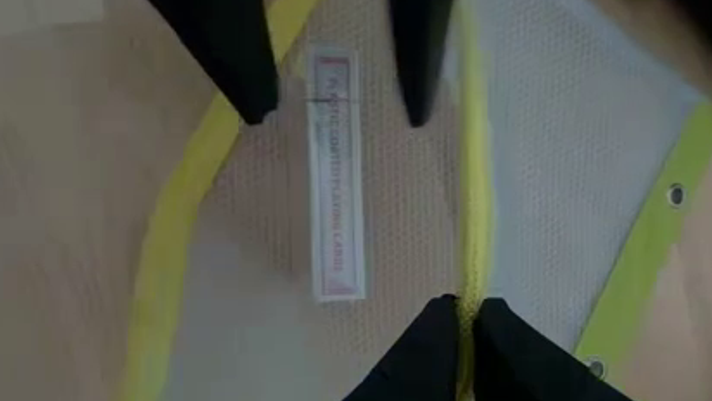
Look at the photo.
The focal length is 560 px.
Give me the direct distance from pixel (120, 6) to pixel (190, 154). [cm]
About 6.9 cm
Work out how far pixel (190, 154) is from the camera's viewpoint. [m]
About 0.257 m
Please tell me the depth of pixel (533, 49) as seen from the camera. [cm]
About 29.2 cm
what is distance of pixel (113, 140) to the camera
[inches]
About 9.9 in
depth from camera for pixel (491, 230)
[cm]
About 28.5 cm
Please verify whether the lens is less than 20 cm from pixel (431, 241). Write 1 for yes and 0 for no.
0
